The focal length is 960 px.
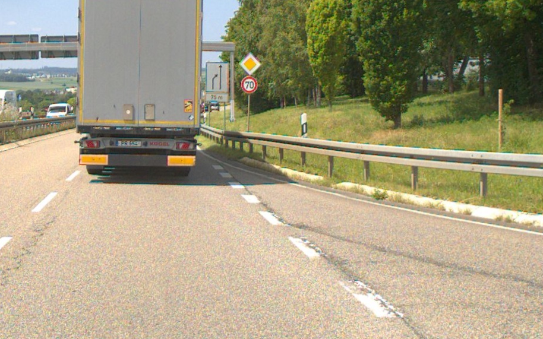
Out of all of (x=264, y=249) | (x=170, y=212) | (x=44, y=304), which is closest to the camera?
(x=44, y=304)

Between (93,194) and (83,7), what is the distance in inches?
143

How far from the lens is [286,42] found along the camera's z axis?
6341cm

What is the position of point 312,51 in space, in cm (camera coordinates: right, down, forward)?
(224, -626, 5346)

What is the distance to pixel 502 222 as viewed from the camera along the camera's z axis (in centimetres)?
1380

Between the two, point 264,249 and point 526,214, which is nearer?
point 264,249

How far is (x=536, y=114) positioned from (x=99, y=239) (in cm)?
2364

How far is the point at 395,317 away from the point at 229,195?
1027cm

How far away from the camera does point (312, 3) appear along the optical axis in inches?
2118

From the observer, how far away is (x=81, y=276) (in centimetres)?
884

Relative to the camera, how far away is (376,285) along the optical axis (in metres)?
8.93

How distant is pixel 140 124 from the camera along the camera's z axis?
62.2 ft

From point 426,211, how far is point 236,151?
16.7 metres

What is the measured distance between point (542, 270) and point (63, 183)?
38.0 ft

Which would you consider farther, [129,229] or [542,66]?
[542,66]

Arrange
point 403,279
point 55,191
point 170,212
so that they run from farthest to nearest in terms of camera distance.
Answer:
1. point 55,191
2. point 170,212
3. point 403,279

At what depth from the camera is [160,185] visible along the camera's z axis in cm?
1933

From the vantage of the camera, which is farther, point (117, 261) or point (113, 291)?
point (117, 261)

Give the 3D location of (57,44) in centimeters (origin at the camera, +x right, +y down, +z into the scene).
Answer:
(-1765, -985, 7770)

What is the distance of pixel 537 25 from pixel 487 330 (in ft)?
96.5

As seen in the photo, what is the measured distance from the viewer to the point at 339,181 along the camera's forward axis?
20.2m

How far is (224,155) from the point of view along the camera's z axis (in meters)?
31.7

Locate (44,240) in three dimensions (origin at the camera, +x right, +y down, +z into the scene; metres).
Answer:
(-2.68, 0.81, 11.19)
